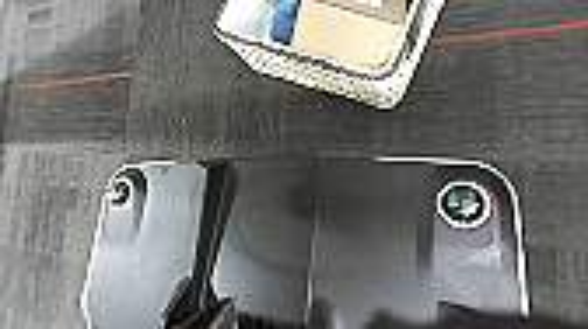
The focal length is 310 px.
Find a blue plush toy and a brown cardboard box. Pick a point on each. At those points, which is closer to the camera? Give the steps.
Blue plush toy: pixel (278, 22), depth ≈ 62.2 cm
Brown cardboard box: pixel (341, 33), depth ≈ 49.8 cm
Comparison: 49.8 < 62.2
Answer: brown cardboard box
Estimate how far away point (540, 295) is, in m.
0.528
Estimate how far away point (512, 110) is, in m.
0.569
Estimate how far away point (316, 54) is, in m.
0.537
